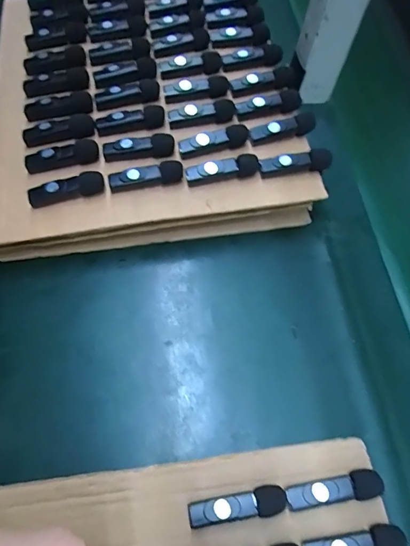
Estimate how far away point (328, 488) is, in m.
0.259
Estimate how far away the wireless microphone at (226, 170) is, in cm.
34.1
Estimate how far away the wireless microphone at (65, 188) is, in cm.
33.2
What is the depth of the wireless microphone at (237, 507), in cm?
26.2
